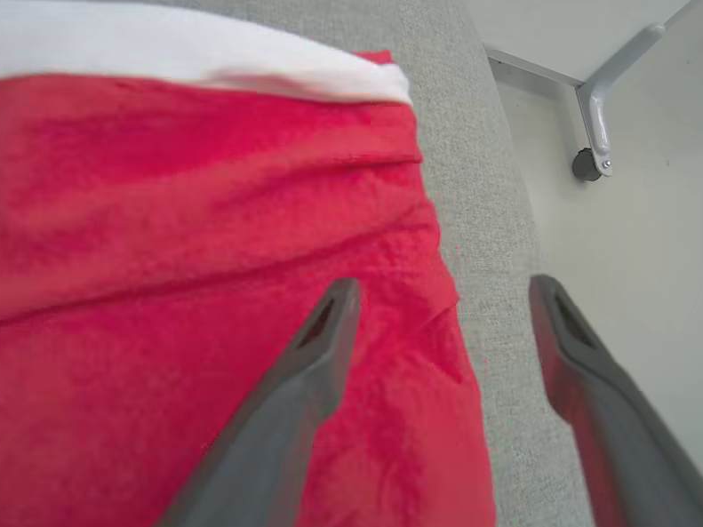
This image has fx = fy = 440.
- the surface at (324, 395) to the surface at (524, 236) straight line: 7.5 inches
- more distant of the surface at (324, 395) / the surface at (483, 219): the surface at (483, 219)
- proximity winner the surface at (659, 443) vs the surface at (483, 119): the surface at (659, 443)
